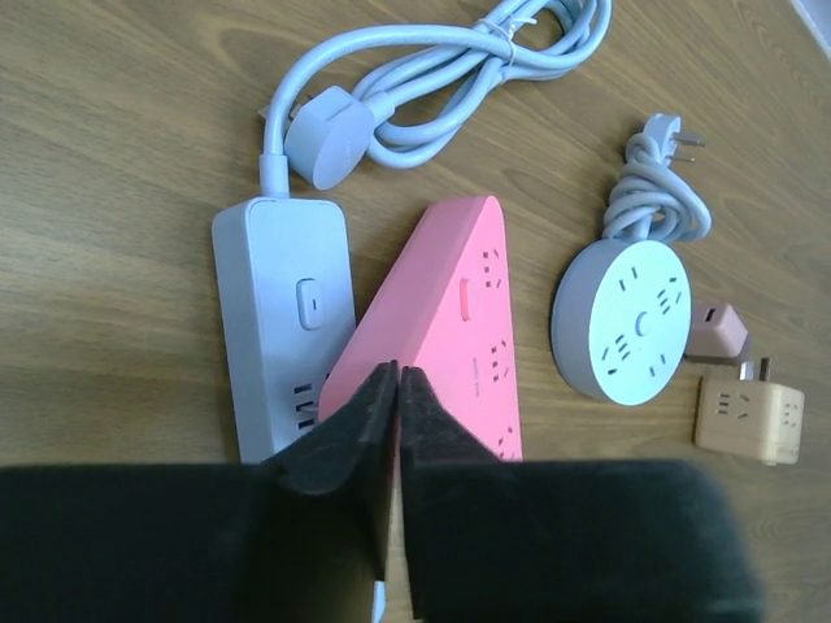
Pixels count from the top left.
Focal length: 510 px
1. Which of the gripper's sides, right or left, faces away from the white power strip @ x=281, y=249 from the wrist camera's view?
Right
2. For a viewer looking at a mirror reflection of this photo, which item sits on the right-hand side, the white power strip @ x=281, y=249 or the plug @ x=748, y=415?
The white power strip
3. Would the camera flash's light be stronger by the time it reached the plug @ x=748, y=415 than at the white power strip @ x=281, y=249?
No
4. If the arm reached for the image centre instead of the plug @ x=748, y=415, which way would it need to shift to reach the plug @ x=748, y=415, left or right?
Right
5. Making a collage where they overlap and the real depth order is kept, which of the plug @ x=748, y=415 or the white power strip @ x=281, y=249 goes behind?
The plug
